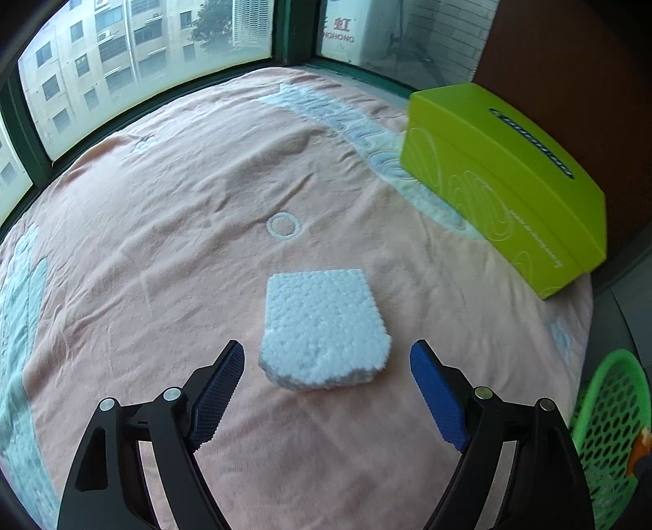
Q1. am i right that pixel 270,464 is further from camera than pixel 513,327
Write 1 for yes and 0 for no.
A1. 0

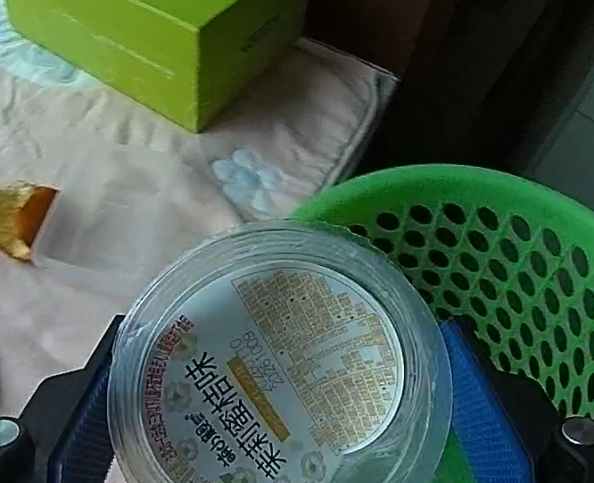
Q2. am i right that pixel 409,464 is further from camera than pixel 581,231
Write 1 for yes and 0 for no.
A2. 0

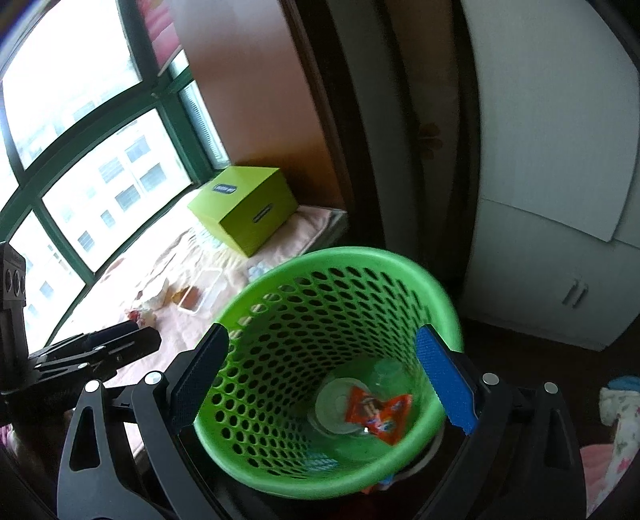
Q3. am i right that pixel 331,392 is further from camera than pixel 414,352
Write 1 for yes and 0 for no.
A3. 1

